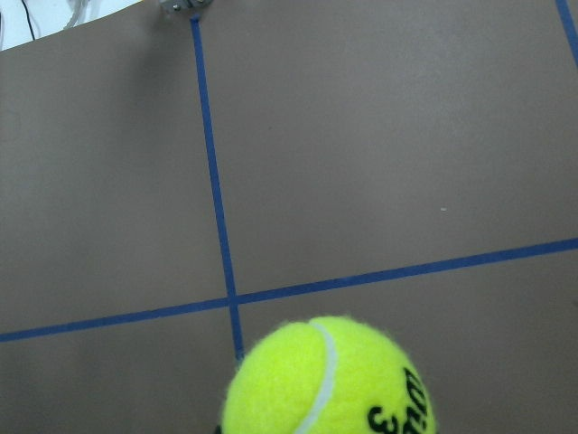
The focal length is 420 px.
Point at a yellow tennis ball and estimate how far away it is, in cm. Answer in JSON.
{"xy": [328, 374], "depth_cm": 11.8}
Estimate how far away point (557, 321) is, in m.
0.380
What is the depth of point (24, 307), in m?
0.508
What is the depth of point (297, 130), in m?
0.469
